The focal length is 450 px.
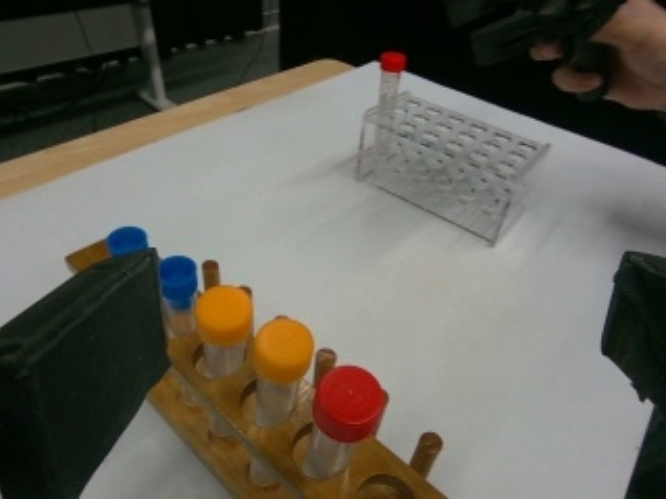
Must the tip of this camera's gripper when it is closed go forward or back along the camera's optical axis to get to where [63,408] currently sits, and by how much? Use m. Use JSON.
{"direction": "back", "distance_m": 0.053}

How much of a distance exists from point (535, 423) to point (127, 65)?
2.405m

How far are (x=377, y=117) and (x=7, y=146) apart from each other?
1.675 metres

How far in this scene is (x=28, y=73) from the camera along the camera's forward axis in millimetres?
1893

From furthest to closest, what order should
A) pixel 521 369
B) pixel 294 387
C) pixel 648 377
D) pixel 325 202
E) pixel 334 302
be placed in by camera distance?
pixel 325 202
pixel 334 302
pixel 521 369
pixel 294 387
pixel 648 377

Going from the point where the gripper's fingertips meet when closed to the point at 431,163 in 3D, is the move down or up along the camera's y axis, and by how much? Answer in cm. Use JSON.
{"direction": "up", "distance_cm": 8.4}

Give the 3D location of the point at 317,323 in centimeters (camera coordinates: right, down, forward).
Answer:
(-1.1, 5.2, 32.2)

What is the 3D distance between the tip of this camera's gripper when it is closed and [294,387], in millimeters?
71

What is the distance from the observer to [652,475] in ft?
0.836

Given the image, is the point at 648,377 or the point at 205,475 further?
the point at 205,475

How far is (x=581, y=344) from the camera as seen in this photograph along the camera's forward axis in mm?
323

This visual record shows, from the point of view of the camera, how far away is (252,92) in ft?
2.137

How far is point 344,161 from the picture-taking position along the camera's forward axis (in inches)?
19.39

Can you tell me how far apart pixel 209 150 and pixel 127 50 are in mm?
2030

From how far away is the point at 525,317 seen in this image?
0.339 m

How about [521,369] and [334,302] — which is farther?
[334,302]

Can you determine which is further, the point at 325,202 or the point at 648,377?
the point at 325,202

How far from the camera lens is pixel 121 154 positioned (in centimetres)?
50.4

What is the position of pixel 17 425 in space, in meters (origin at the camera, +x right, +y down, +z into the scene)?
(-0.038, 0.021, 0.055)

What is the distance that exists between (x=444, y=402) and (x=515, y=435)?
45 mm

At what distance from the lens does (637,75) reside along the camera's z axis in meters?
0.343

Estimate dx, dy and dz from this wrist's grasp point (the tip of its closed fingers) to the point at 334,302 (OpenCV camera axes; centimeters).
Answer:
(-1.1, 3.2, 22.5)

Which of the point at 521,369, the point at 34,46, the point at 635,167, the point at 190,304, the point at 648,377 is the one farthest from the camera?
the point at 34,46

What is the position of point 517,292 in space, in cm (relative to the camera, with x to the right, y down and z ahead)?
(14.8, 3.4, 35.9)

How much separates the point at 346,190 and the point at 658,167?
38.7 centimetres

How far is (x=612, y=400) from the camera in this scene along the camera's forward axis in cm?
29.0

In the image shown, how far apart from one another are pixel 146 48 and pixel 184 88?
0.327m
